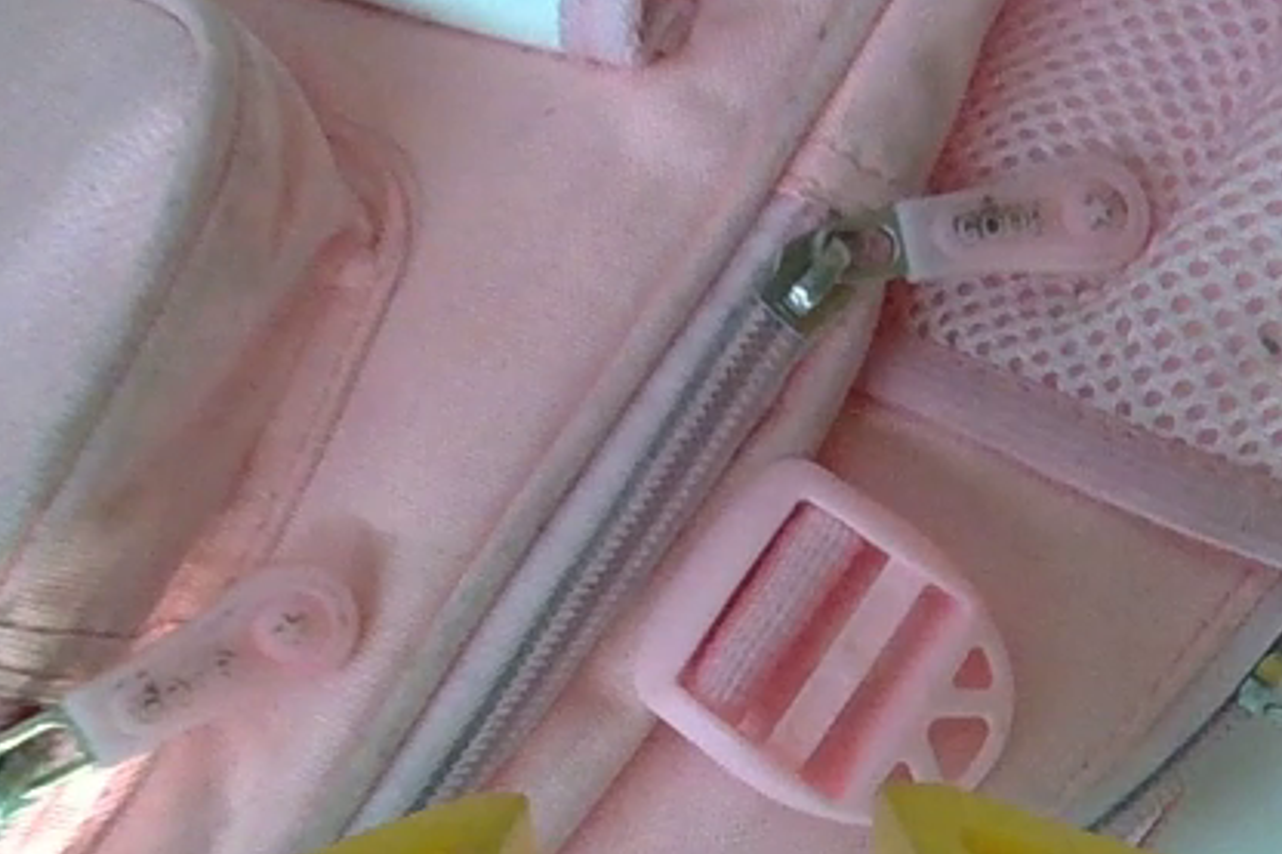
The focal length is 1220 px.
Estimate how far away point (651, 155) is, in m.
0.139
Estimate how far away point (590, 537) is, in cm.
13.5
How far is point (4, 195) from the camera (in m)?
0.158
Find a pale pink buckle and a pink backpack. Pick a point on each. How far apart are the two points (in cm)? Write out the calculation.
Pale pink buckle: at (879, 685), depth ≈ 13.1 cm
Pink backpack: at (482, 291), depth ≈ 14.4 cm
Difference in the image plane ≈ 6.3 cm
Depth difference = 14.4 - 13.1 = 1.3 cm
Straight-line distance = sqrt(difference in the image plane^2 + depth difference^2) = sqrt(6.3^2 + 1.3^2) = 6.4 cm
